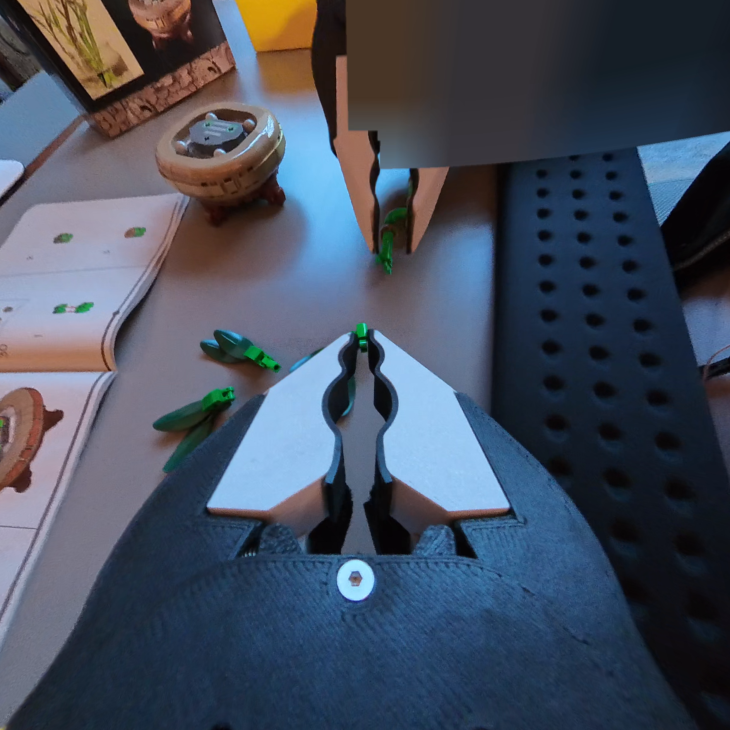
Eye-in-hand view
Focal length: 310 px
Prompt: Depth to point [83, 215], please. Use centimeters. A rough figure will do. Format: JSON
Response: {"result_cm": 31}

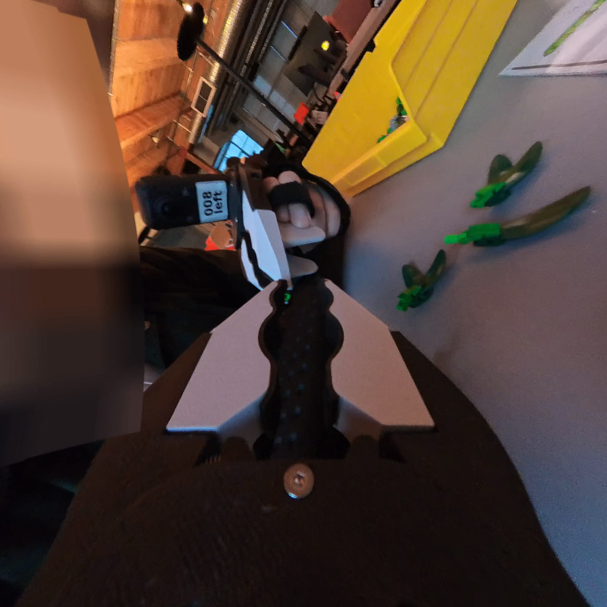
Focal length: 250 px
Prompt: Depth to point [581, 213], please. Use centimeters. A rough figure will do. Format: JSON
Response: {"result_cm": 13}

